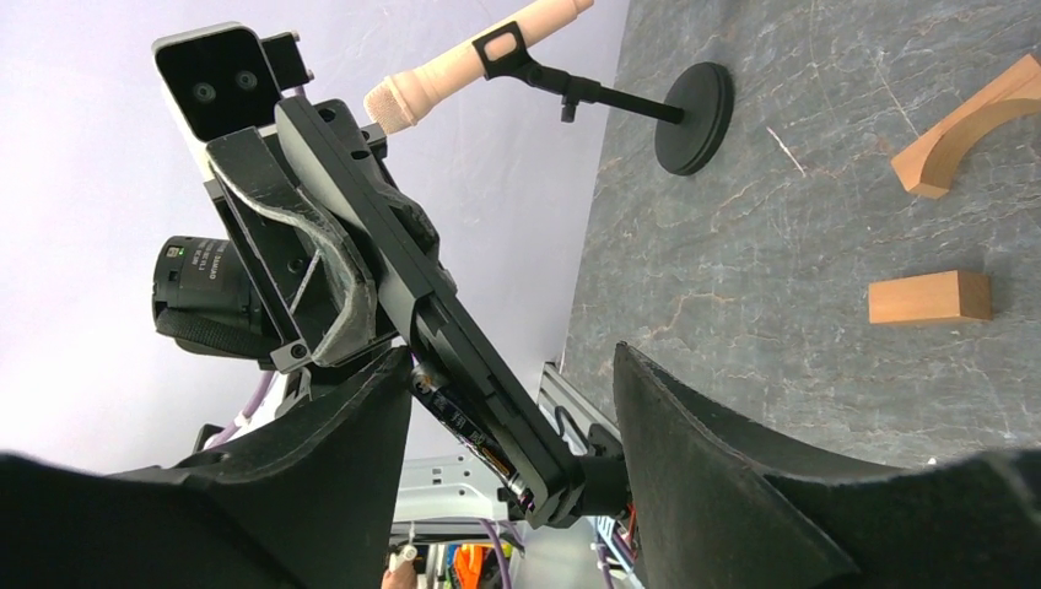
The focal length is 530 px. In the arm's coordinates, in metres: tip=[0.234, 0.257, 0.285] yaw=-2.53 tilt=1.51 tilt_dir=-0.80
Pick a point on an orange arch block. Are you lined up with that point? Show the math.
Orange arch block: at (1007, 101)
Spot straight below the gripper: (513, 357)
Error right in the image: about 0.041 m
Error up in the image: about 0.153 m
Image right, in the arm's axes = (cos(yaw), sin(yaw)) = (cos(-2.53), sin(-2.53)) = (-0.819, -0.574)
Image up, in the arm's axes = (-sin(yaw), cos(yaw)) = (0.574, -0.819)
Move = error right * image right + error up * image up = 0.041 * (-0.819, -0.574) + 0.153 * (0.574, -0.819) = (0.054, -0.149) m
Goal = tip + move = (0.234, 0.257) + (0.054, -0.149) = (0.288, 0.108) m
Distance to move = sqrt(0.054^2 + (-0.149)^2) = 0.158 m
Lined up (within 0.02 m)? 0.158 >= 0.02, so no
